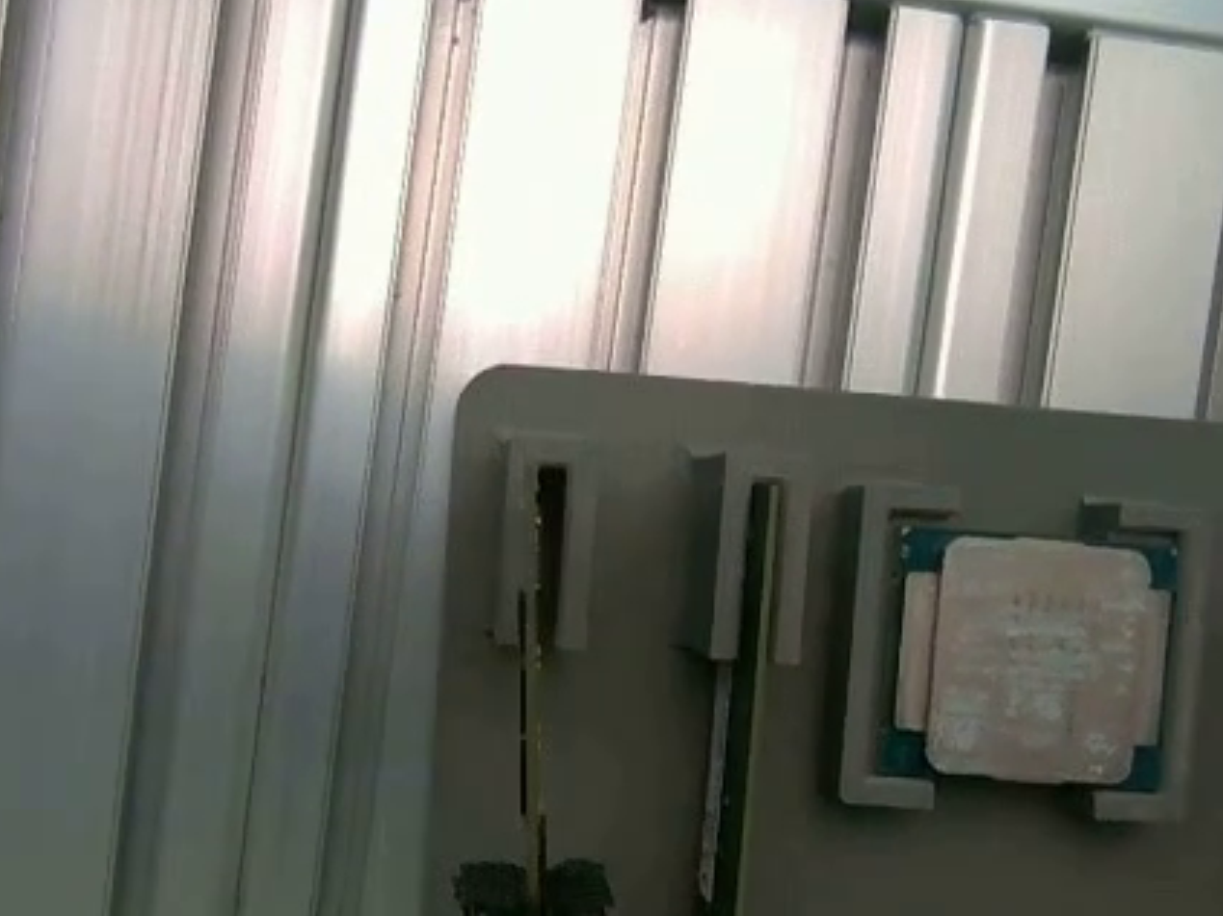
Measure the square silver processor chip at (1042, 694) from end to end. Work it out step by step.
Real size: about 4.3 cm
Edge pixels: (1033, 780), (1059, 542)
Apparent size = sqrt((1059 - 1033)^2 + (780 - 542)^2) = 239 px
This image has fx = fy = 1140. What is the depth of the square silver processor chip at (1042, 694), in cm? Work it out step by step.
Depth = focal length * real size / apparent size = 1140 * 4.3 / 239 = 20.5 cm
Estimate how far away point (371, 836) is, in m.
0.219
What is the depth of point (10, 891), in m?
0.217
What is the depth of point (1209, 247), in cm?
22.2
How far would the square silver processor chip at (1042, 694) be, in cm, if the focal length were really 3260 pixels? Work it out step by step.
Depth = focal length * real size / apparent size = 3260 * 4.3 / 239 = 58.7 cm
